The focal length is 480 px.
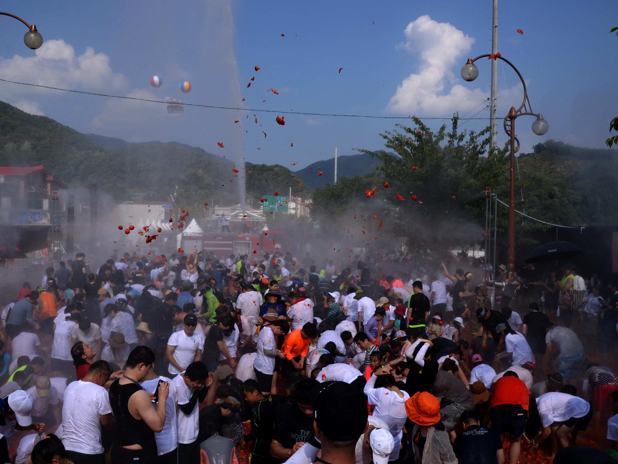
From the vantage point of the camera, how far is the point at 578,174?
45937 mm

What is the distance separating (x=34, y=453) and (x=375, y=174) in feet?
71.6

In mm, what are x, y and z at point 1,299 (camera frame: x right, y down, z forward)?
(-10968, 2395, 16674)

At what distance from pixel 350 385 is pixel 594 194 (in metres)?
42.5

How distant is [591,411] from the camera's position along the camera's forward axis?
5.44 metres

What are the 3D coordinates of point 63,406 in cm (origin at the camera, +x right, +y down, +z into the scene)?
(-206, 146, 394)

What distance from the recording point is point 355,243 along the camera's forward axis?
32.7 m

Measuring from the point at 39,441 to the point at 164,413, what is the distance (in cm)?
107

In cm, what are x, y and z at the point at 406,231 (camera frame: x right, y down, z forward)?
(407, -3, 1999)

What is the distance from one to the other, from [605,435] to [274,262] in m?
13.7

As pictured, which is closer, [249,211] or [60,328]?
[60,328]

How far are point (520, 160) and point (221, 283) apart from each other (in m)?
44.6

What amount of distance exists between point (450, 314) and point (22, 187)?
120 feet

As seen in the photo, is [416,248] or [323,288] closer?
[323,288]

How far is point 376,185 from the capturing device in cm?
2638

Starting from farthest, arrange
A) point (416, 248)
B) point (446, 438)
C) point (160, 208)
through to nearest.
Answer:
point (160, 208), point (416, 248), point (446, 438)

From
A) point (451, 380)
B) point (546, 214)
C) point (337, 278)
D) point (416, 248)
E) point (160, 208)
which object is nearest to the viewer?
point (451, 380)

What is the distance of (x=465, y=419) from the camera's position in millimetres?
4747

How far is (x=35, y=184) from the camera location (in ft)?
126

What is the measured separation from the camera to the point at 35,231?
1980 centimetres

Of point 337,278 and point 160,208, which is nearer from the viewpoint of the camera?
point 337,278

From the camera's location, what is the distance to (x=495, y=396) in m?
5.11

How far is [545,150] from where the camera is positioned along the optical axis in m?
56.2
